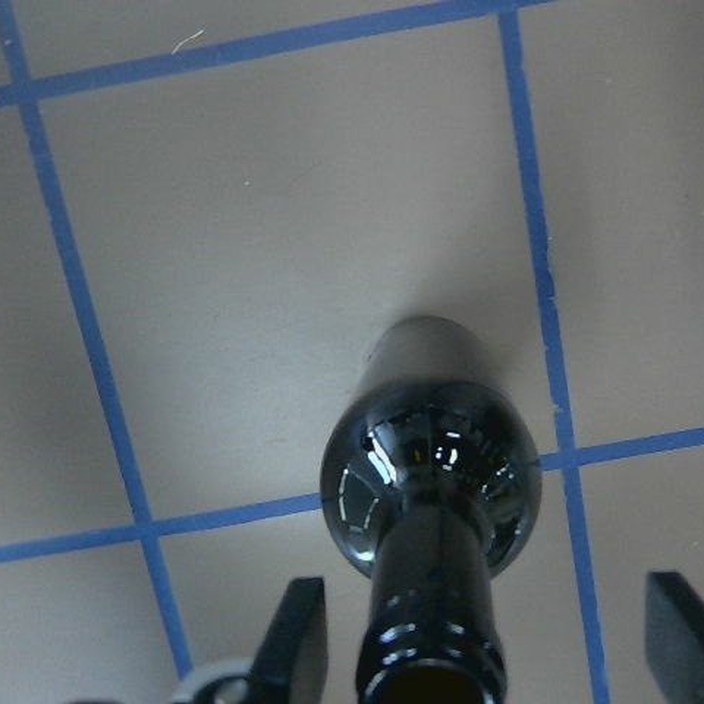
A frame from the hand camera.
1. alignment move for the blue tape grid at 27,88? (in millimetres) Digits only. Positive means right and up.
-213, 172
2. would 400 mm of forward travel leave the gripper short of the blue tape grid at 27,88
(yes/no)
no
